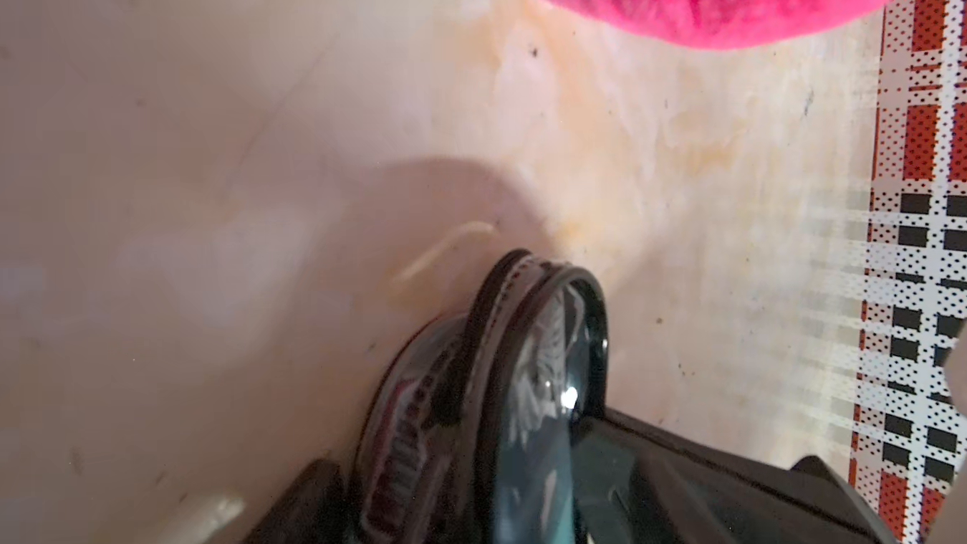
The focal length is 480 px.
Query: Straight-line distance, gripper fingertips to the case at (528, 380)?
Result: approximately 0.021 meters
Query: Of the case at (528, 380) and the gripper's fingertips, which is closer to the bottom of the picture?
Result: the gripper's fingertips
